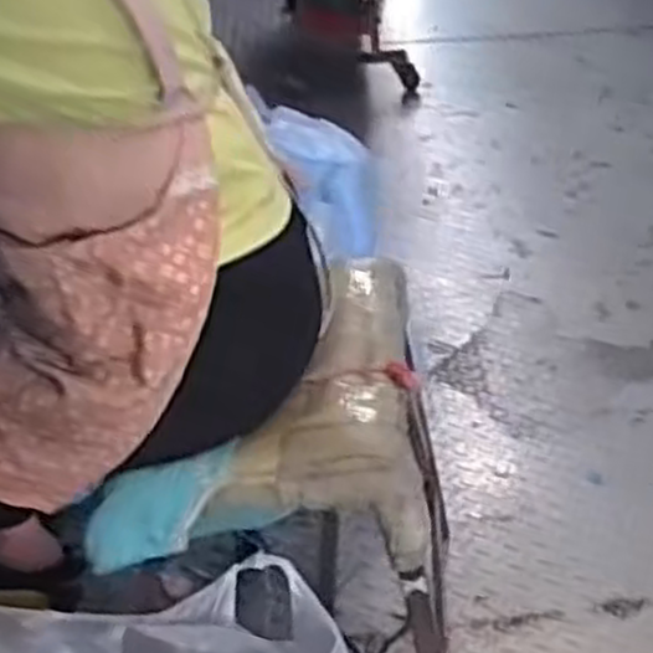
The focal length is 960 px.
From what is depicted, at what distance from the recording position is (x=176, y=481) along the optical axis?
2.894 feet

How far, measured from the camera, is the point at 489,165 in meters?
2.72

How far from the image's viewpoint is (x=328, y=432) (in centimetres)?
87.6

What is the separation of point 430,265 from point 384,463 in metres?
1.46

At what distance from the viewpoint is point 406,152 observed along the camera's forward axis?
112.58 inches

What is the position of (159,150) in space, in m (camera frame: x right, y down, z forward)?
(-0.124, -0.133, 0.806)

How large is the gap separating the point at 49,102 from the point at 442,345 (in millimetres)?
1271

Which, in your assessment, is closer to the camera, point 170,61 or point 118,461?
point 170,61

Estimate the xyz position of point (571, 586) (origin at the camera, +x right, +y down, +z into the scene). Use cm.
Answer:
(35.9, 38.3, 135.5)

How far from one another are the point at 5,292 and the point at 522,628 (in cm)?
82.3

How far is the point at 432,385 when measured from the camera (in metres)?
1.84

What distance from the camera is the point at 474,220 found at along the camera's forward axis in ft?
8.13

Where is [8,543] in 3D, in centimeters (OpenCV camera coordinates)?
(-36.9, 26.0, 120.0)

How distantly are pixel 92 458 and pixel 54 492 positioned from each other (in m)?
0.07

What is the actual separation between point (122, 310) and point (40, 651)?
372 millimetres

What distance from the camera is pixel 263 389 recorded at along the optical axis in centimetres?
91.9

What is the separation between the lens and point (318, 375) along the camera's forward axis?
3.242 ft

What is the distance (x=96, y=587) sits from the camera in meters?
1.32

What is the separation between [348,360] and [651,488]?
0.77 m
